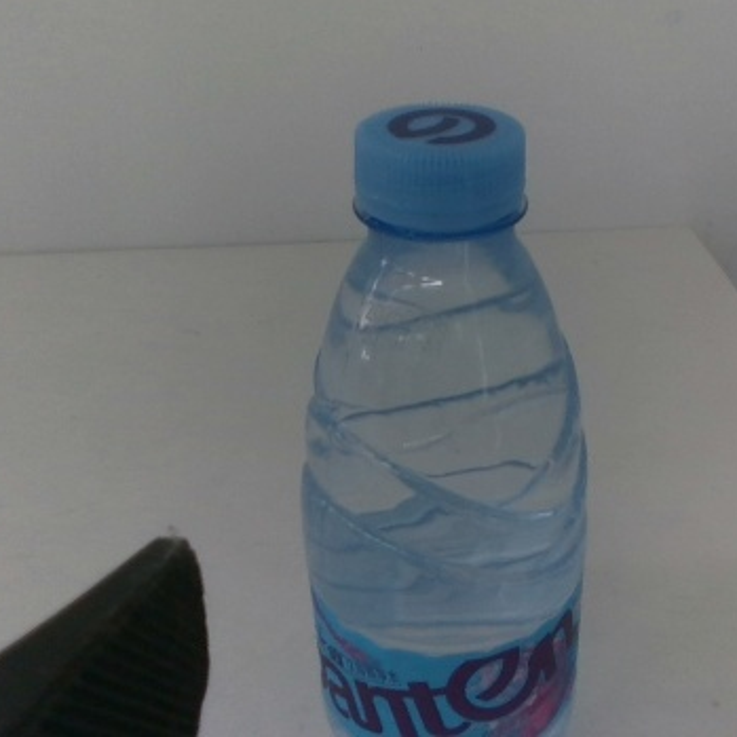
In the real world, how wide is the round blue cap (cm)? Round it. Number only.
3
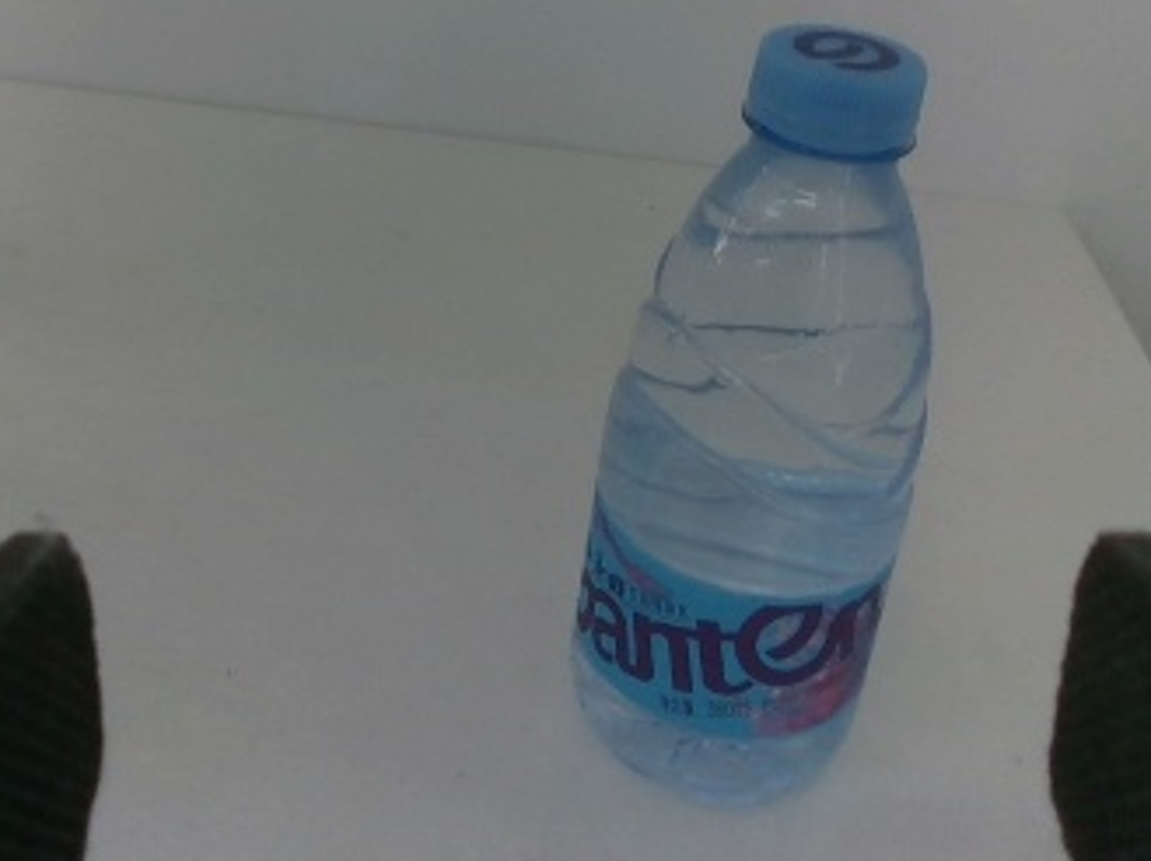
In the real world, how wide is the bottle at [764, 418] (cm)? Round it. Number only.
6
